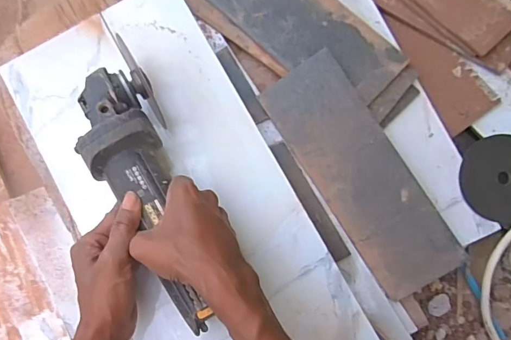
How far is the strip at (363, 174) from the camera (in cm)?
48.4
